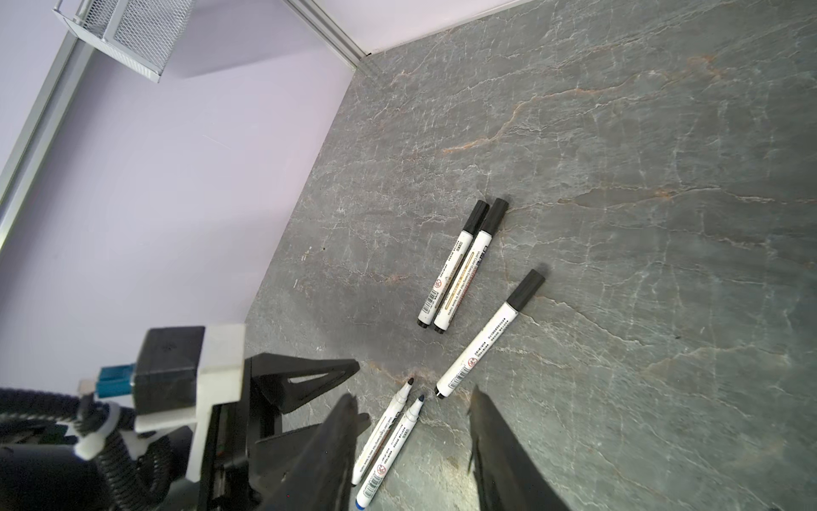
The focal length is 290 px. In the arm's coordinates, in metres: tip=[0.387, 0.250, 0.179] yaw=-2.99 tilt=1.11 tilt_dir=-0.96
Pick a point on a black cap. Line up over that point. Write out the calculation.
Black cap: pixel (523, 293)
Spot straight below the gripper: (563, 402)
Offset right in the picture ≈ -0.010 m
Offset up in the picture ≈ 0.074 m
Picture right, in the arm's axes = (cos(yaw), sin(yaw)) = (cos(-2.99), sin(-2.99)) = (-0.989, -0.151)
Picture up, in the arm's axes = (-sin(yaw), cos(yaw)) = (0.151, -0.989)
Move = offset right × picture right + offset up × picture up = -0.010 × (-0.989, -0.151) + 0.074 × (0.151, -0.989) = (0.021, -0.072) m
Target = tip + move = (0.387, 0.250) + (0.021, -0.072) = (0.408, 0.178) m
Distance to move = √(0.021² + (-0.072)²) = 0.075 m
Lined up already (within 0.02 m)? 0.075 ≥ 0.02, so no
